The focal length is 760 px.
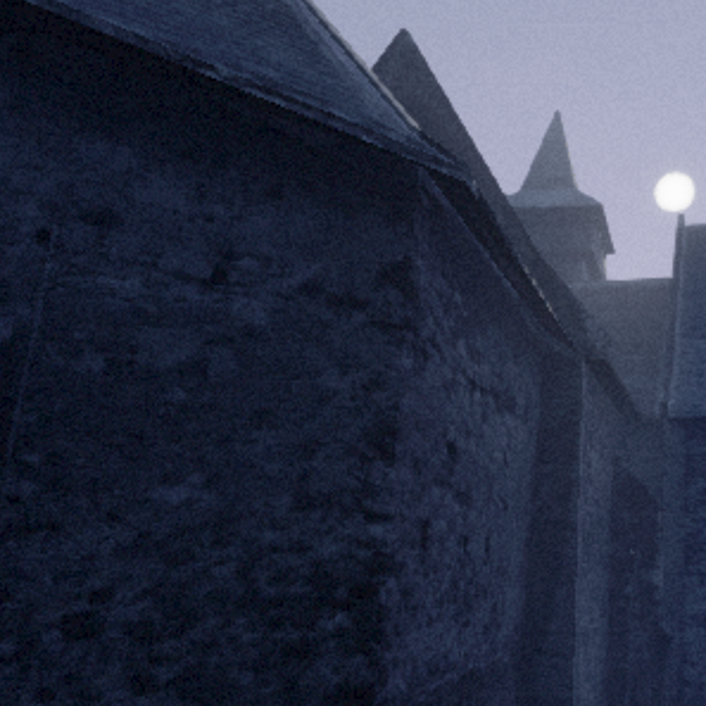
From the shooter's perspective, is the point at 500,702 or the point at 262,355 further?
the point at 500,702

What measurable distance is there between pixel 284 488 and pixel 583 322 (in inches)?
296

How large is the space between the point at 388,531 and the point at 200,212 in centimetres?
305

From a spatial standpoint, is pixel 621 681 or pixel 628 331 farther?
pixel 628 331

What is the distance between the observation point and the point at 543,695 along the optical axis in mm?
11126

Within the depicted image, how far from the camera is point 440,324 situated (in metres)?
7.76

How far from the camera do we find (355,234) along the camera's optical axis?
686 cm

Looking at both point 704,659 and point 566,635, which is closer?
point 566,635

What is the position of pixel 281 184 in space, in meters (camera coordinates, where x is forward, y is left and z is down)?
(6.67, 0.57, -1.43)

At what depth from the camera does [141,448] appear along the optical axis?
230 inches

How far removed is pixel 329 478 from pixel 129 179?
2814mm

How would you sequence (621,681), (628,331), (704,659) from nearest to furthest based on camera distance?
(621,681) → (704,659) → (628,331)

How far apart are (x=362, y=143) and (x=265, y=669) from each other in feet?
14.0

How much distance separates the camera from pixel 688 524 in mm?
16335

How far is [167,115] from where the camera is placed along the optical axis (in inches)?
251

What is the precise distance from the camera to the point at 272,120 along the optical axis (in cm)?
673

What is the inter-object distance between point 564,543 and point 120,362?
805cm

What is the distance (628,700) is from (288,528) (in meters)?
11.3

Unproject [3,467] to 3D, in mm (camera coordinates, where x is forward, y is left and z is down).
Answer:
(5500, 2312, 778)

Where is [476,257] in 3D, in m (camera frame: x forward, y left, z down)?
(8.92, -1.49, -1.12)

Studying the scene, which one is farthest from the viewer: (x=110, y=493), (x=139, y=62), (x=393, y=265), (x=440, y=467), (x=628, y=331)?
(x=628, y=331)

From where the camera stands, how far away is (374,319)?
6.79 metres

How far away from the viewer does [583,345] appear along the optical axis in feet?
39.7
